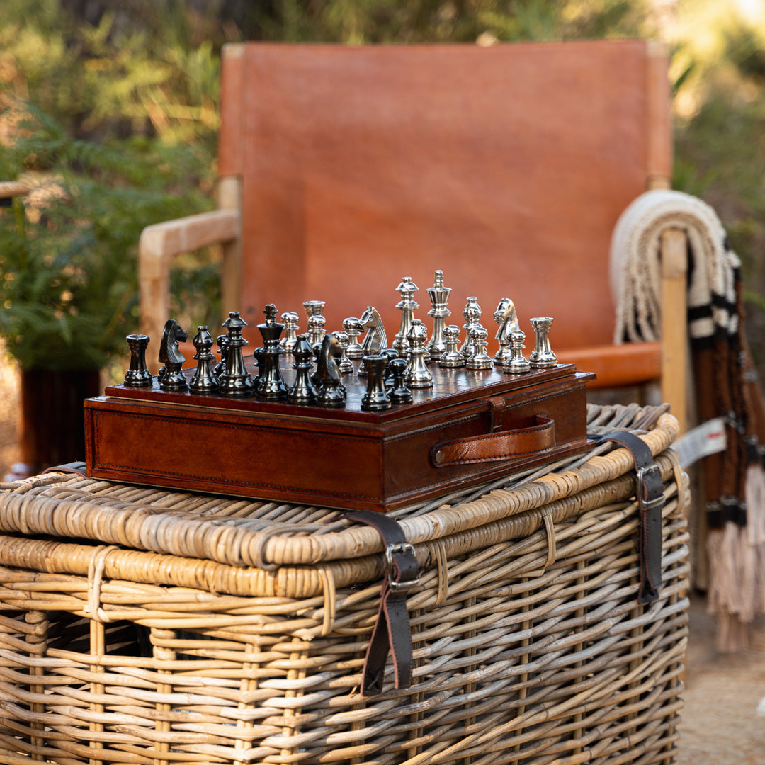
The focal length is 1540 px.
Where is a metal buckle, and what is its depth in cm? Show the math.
Pixel: (389, 563)
Edges: (397, 542), (401, 591)
Size in the image = √((401 − 397)² + (591 − 542)²) = 49 px
Actual size ≈ 3.7 cm
Depth = focal length × actual size / size in the image = 1540 × 3.7 / 49 = 116.3 cm
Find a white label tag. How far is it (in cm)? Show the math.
Pixel: (700, 441)
Edges: (678, 456), (724, 426)
Size in the image = √((724 − 678)² + (456 − 426)²) = 55 px
Actual size ≈ 7.0 cm
Depth = focal length × actual size / size in the image = 1540 × 7.0 / 55 = 196.0 cm
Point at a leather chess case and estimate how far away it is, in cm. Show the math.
Pixel: (341, 437)
Edges: (88, 452), (586, 426)
Size in the image = √((586 − 88)² + (452 − 426)²) = 499 px
Actual size ≈ 40.8 cm
Depth = focal length × actual size / size in the image = 1540 × 40.8 / 499 = 125.9 cm
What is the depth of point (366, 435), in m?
1.196
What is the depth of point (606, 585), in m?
1.375
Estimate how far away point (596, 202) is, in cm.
227.6
